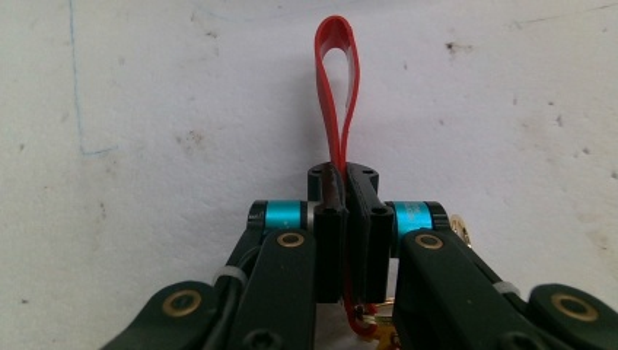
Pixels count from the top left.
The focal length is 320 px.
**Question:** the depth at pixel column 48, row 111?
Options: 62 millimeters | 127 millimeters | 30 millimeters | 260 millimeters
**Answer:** 127 millimeters

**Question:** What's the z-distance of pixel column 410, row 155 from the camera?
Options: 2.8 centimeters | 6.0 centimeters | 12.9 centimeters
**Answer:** 12.9 centimeters

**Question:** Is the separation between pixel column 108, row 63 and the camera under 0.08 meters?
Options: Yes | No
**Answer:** No

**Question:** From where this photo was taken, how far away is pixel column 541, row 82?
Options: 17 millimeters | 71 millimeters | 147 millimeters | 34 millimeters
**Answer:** 147 millimeters

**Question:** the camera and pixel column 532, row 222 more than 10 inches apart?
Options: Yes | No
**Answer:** No

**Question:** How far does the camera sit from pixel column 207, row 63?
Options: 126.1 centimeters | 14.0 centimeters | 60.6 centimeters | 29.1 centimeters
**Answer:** 14.0 centimeters

